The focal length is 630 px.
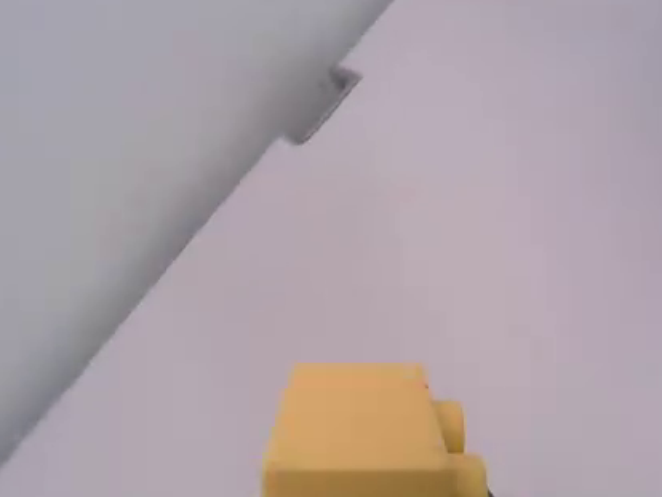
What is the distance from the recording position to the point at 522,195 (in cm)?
31.8

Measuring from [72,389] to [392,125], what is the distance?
281 mm

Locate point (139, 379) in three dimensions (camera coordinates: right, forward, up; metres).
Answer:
(-0.122, 0.402, -0.084)

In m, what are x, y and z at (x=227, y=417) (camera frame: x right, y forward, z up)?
(-0.058, 0.347, -0.095)

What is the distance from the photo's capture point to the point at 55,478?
0.398 metres

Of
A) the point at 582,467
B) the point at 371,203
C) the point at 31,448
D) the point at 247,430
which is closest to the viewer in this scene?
the point at 582,467

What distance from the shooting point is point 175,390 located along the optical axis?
0.380m

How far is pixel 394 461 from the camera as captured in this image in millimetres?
59

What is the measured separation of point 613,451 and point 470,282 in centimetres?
10.6

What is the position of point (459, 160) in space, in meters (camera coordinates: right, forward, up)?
(0.073, 0.352, 0.049)

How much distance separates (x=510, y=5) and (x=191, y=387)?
307 mm

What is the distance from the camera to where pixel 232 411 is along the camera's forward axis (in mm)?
348

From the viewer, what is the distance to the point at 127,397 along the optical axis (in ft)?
1.315

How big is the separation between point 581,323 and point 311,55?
28.9 centimetres

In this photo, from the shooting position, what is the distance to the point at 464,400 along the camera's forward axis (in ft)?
0.912

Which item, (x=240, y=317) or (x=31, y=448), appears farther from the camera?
(x=31, y=448)

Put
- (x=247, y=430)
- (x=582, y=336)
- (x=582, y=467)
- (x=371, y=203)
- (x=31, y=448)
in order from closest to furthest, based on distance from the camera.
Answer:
(x=582, y=467)
(x=582, y=336)
(x=247, y=430)
(x=371, y=203)
(x=31, y=448)

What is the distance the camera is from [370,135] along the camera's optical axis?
40.3 cm

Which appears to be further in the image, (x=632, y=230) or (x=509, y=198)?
(x=509, y=198)

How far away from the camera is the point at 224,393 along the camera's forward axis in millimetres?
358

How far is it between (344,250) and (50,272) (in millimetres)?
209
